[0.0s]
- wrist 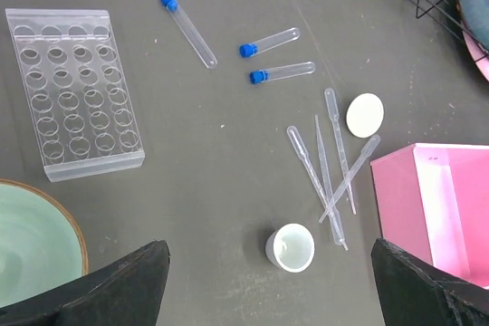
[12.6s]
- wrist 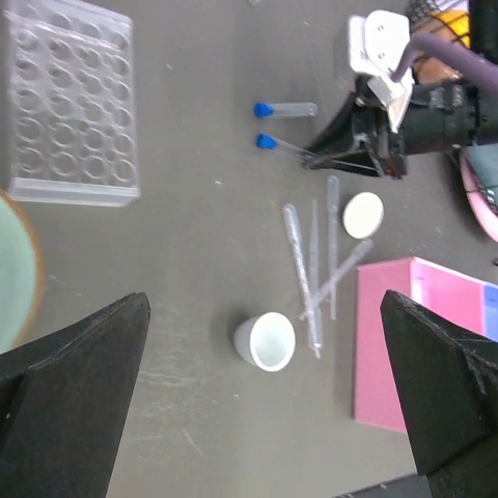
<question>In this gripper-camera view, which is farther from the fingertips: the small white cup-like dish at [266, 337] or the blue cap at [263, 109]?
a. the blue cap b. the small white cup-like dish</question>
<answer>a</answer>
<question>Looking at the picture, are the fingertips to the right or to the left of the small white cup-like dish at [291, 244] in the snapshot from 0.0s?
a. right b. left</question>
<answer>b</answer>
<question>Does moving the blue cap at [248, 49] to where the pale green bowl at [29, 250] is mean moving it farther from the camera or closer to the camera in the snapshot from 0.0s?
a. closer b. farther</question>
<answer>a</answer>
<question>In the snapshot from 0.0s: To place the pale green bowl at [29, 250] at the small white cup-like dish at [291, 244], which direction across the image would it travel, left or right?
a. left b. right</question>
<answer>b</answer>
